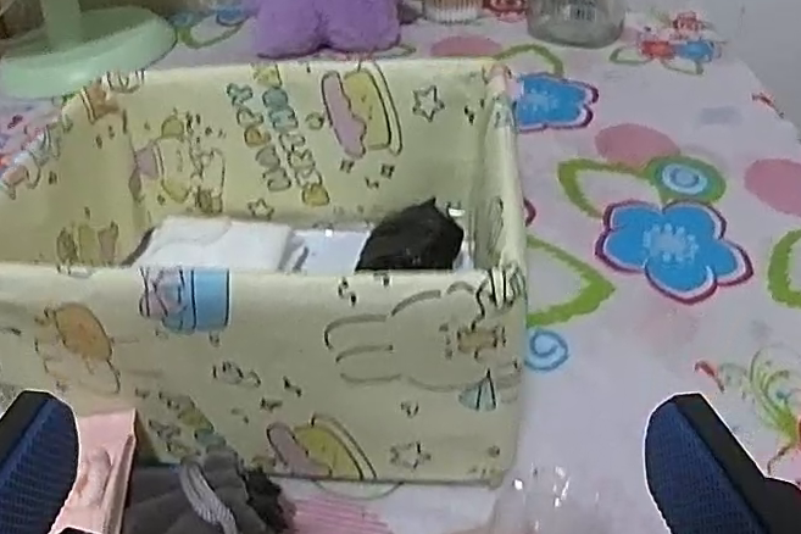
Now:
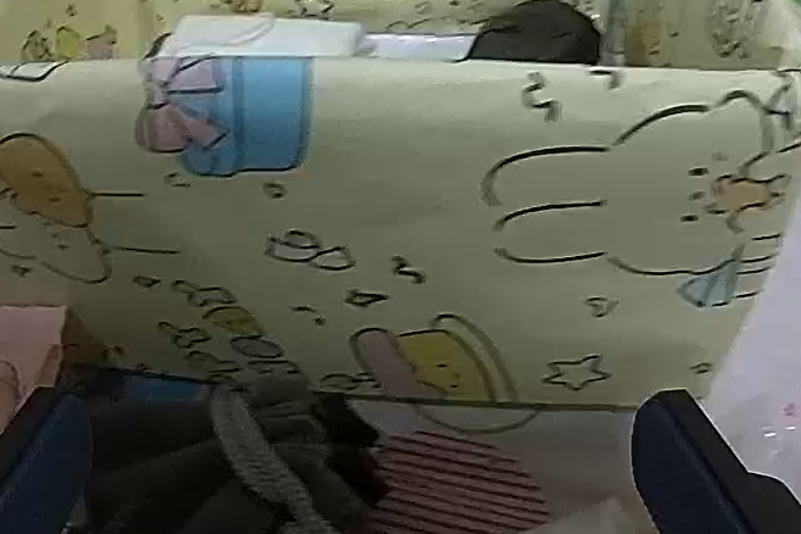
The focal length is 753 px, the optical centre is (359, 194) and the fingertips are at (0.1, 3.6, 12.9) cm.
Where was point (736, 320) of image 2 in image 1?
[513, 419]
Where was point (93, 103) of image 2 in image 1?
[116, 290]
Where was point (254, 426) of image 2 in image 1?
[203, 481]
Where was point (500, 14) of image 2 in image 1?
[390, 216]
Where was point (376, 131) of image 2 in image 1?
[265, 308]
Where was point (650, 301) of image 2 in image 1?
[441, 406]
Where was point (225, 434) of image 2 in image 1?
[186, 486]
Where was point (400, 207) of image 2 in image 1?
[281, 349]
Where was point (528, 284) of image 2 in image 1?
[363, 395]
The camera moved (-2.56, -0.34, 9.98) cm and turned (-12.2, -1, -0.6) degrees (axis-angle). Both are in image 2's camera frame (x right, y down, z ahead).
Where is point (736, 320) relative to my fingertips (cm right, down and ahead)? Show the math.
Same point in image 1: (513, 419)
Lens distortion: too large to triangulate
Depth ≈ 13.5 cm
Right of the camera ≈ 7.5 cm
Down from the camera ≈ 2.5 cm
From the fingertips = (right, down, depth) − fingertips = (7.5, 2.5, 13.5) − (0.1, 3.6, 12.9) = (7.4, -1.1, 0.6) cm
Between the fingers? no
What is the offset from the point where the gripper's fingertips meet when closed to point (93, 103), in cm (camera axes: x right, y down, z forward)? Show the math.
Same point in image 1: (116, 290)
Lens distortion: too large to triangulate
Depth ≈ 11.3 cm
Right of the camera ≈ -4.2 cm
Down from the camera ≈ -1.4 cm
From the fingertips = (right, down, depth) − fingertips = (-4.2, -1.4, 11.3) − (0.1, 3.6, 12.9) = (-4.3, -5.0, -1.6) cm
Between the fingers? no
